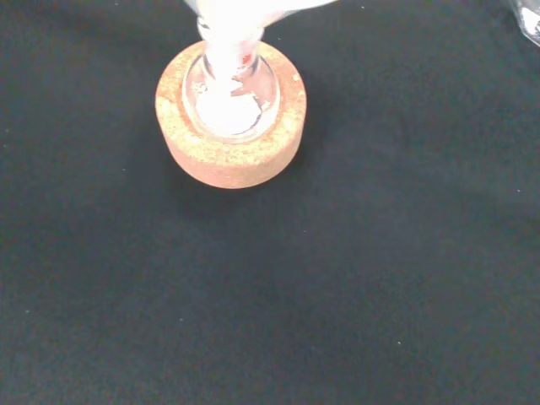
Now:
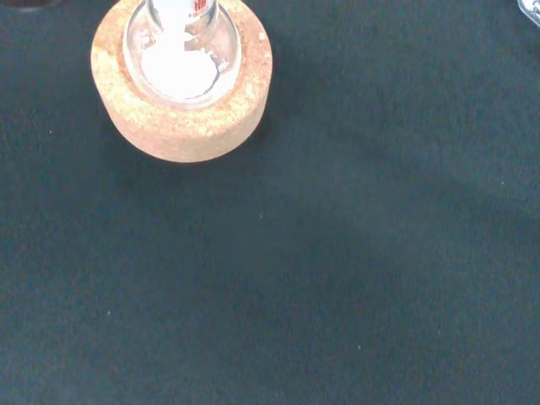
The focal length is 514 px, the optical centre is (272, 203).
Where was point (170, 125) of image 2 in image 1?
[223, 157]
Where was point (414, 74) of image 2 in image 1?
[431, 99]
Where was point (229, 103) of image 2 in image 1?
[272, 135]
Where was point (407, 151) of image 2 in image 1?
[429, 167]
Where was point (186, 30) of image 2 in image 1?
[233, 79]
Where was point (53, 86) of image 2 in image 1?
[122, 131]
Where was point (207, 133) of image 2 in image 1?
[255, 162]
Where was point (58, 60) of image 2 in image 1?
[124, 109]
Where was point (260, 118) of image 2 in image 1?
[298, 147]
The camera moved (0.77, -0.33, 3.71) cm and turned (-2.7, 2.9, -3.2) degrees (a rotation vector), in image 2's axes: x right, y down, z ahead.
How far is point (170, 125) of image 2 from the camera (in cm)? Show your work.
Match in image 1: (223, 157)
Lens distortion: small
Without the rotation = (223, 157) rotated by (2.7, -2.9, 3.2) degrees = (200, 129)
Shift in x = 200 - 170 = 30 px
Pixels from centre = 200 - 272 = -72 px
Depth = (focal length * move right - pixels from centre * move ahead) / shift = (514 * 0.77 - (-72) * 3.71) / 30 = (395.78 - (-267.12)) / 30 = 662.9 / 30 = 22.1 cm
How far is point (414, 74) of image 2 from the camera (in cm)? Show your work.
Match in image 1: (431, 99)
Lens distortion: small
Without the rotation = (431, 99) rotated by (2.7, -2.9, 3.2) degrees = (411, 84)
Shift in y = 84 - 74 = 10 px
Pixels from centre = 84 - 203 = -119 px
Depth = (focal length * move down - pixels from centre * move ahead) / shift = (514 * (-0.33) - (-119) * 3.71) / 10 = (-169.62 - (-441.49)) / 10 = 271.87 / 10 = 27.2 cm
